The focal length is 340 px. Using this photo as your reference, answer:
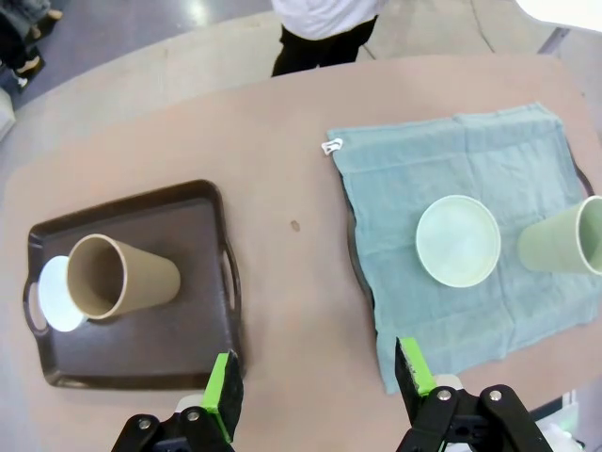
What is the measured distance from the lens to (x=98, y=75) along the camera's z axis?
1.399m

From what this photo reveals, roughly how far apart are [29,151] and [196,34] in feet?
3.418

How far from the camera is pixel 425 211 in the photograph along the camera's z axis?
43.4cm

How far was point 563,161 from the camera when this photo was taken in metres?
0.441

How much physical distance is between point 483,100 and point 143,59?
153.2cm

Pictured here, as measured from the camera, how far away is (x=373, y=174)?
1.531 feet

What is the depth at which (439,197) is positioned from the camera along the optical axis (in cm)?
46.4

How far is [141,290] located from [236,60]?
1361mm

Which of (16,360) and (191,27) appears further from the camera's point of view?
(191,27)

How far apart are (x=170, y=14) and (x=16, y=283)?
5.288ft

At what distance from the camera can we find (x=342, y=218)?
46.4 cm

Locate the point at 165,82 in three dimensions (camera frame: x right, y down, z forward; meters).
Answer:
(-0.600, -0.689, 1.383)

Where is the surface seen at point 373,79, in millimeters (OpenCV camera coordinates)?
(124, -244, 498)

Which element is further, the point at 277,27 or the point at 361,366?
the point at 277,27

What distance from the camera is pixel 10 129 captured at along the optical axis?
1.361 m

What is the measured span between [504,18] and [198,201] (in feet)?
6.307

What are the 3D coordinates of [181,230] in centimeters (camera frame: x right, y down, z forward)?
(-15.9, -0.4, 45.4)

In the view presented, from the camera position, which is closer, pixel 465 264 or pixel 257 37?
pixel 465 264

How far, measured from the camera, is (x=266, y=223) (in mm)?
461

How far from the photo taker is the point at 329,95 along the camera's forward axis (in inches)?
19.32

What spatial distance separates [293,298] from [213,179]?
0.649ft
